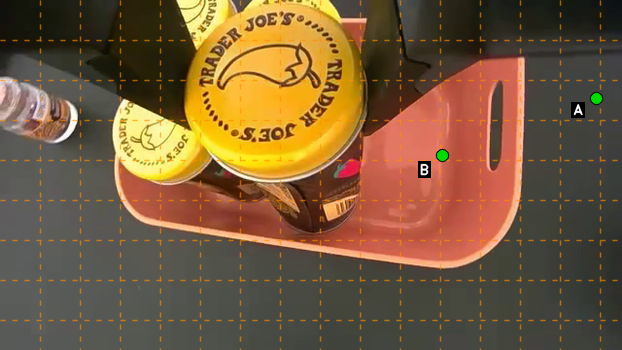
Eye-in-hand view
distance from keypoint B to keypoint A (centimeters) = 10.6
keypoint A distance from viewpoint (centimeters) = 20.8
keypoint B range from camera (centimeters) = 21.6
